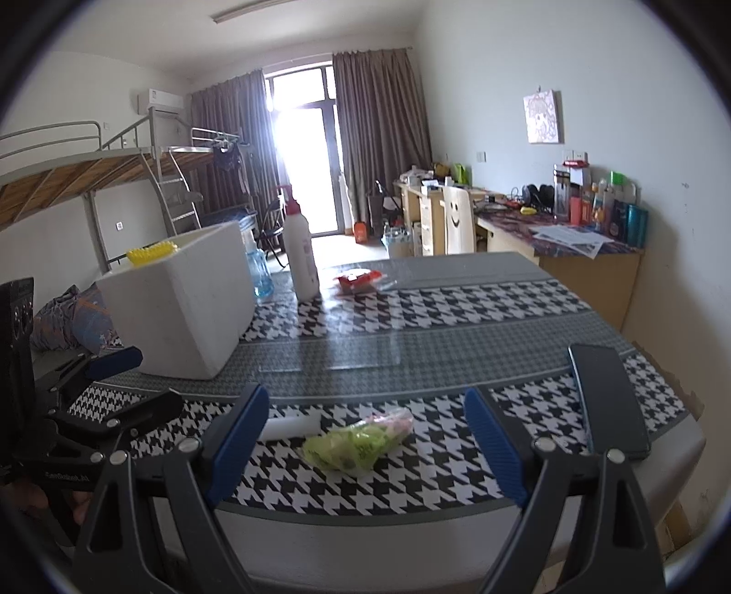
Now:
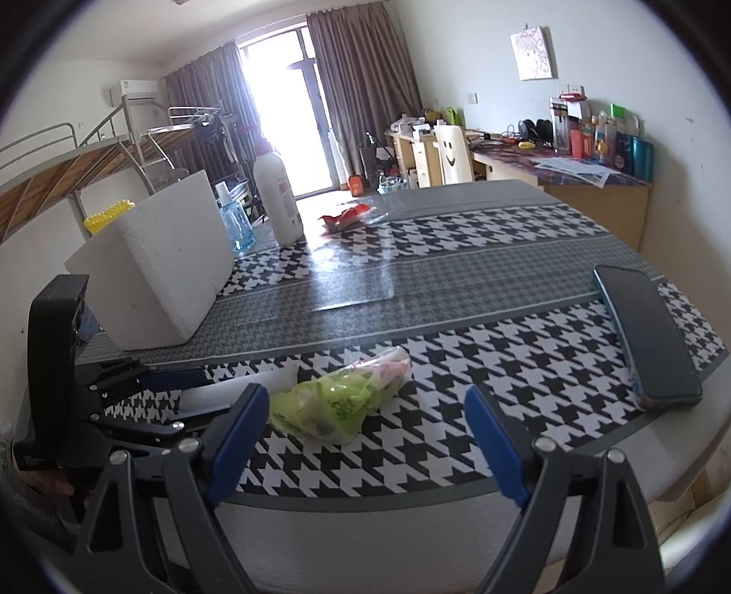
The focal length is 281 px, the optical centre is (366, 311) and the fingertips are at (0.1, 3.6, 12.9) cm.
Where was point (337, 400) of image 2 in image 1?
[362, 445]
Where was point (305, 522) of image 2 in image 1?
[327, 533]
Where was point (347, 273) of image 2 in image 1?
[361, 337]
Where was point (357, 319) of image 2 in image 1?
[370, 380]
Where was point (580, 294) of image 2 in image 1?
[554, 369]
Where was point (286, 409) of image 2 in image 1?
[320, 448]
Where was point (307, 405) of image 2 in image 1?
[337, 446]
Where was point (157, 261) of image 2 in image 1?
[195, 304]
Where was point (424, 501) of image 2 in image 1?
[419, 520]
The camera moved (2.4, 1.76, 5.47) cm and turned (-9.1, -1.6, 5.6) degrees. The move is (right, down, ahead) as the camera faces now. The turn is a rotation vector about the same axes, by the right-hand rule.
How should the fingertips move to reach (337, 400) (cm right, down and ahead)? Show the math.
Same point in image 1: (362, 445)
Lens distortion: small
Corrected for the turn = (362, 445) rotated by (9.1, 1.6, -5.6) degrees = (380, 393)
Shift in x = 380 − 337 = 43 px
Pixels from centre = 380 − 366 = 14 px
Depth = (focal length × move right − pixels from centre × move ahead) / shift = (281 × 2.4 − 14 × 5.47) / 43 = (674.4 − 76.58) / 43 = 597.82 / 43 = 13.9 cm
Right of the camera ≈ -1.5 cm
Down from the camera ≈ 4.6 cm
From the fingertips = (right, down, depth) − fingertips = (-1.5, 4.6, 13.9) − (0.1, 3.6, 12.9) = (-1.6, 1.0, 1.0) cm
Would the fingertips close on that exact spot? maybe
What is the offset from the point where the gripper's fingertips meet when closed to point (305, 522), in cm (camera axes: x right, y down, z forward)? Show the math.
Same point in image 1: (327, 533)
Lens distortion: too large to triangulate
Estimated depth ≈ 11.4 cm
Right of the camera ≈ -3.2 cm
Down from the camera ≈ 11.1 cm
From the fingertips = (right, down, depth) − fingertips = (-3.2, 11.1, 11.4) − (0.1, 3.6, 12.9) = (-3.3, 7.5, -1.5) cm
Would the fingertips close on that exact spot? no
